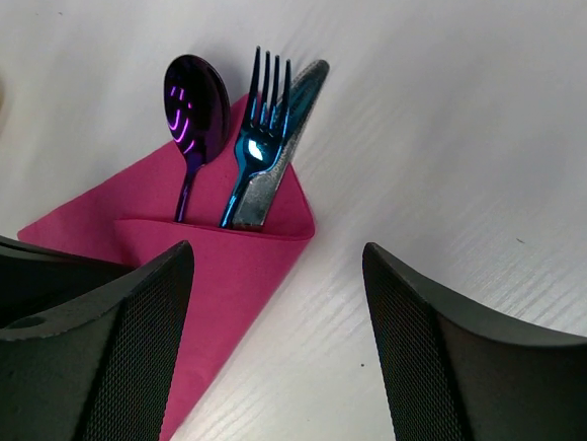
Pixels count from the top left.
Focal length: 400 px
the pink paper napkin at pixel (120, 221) left-right relation to gripper = left
tool tip to the purple spoon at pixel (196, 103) along axis = 0.069 meters
the purple spoon sideways correction = 0.037 meters to the left
the pink paper napkin forward offset from the gripper tips along the gripper's pointing direction = 0.062 meters
